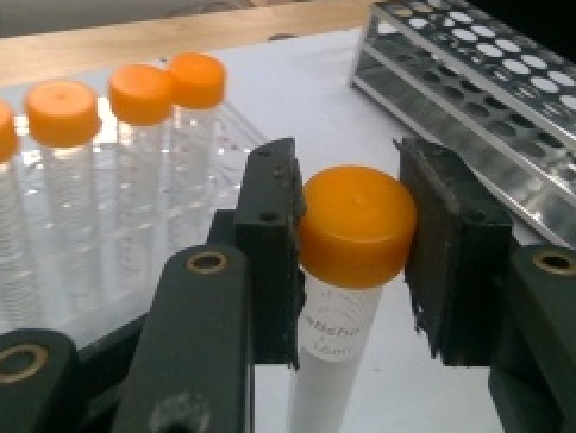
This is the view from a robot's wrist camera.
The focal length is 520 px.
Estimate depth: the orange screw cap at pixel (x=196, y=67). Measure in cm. Its depth is about 18.0 cm.
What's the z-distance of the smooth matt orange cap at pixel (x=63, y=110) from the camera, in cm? About 14.9 cm.
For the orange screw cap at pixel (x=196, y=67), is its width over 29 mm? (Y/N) N
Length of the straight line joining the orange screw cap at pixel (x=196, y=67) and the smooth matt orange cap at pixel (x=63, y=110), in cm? approx 4.9 cm
